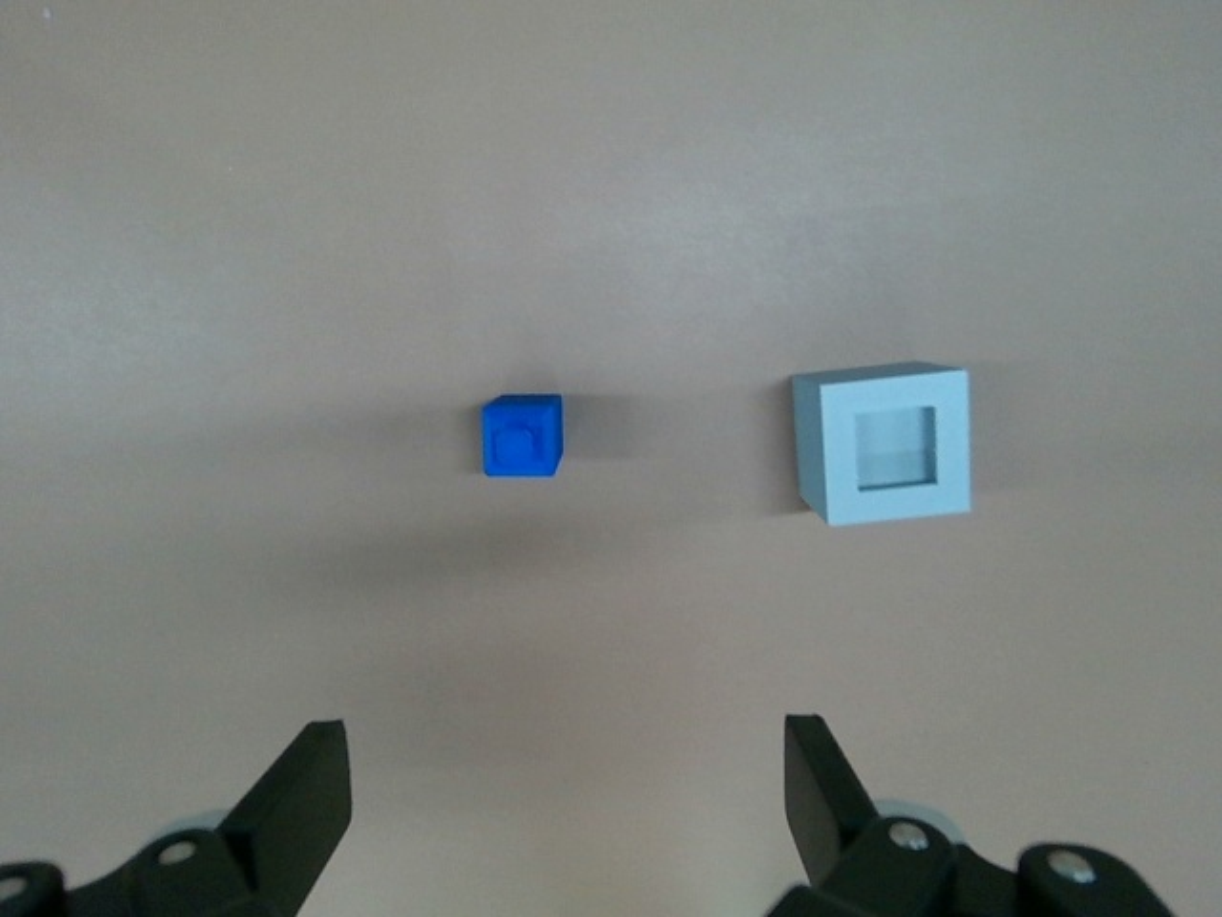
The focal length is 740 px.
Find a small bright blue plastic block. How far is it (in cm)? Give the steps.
Pixel: (524, 425)
Edge pixels: (484, 435), (562, 435)
Apparent span = 562 - 484 = 78 px
Actual span ≈ 5.0 cm
Depth = focal length · actual span / apparent span = 740 · 5.0 / 78 = 47.4 cm
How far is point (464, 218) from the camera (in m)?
0.507
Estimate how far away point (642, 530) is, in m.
0.550
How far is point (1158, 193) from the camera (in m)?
0.500
